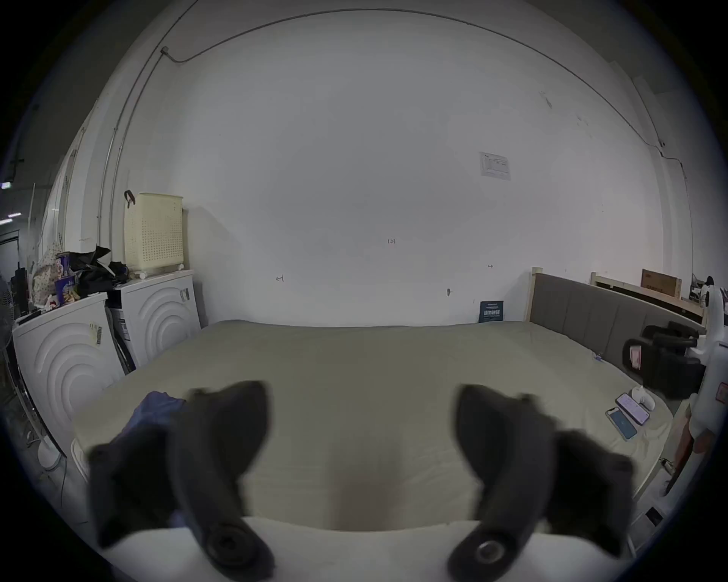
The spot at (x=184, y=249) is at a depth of 116.4 centimeters.
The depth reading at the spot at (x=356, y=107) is 97.1 centimeters.
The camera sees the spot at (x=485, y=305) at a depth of 118.7 centimeters.
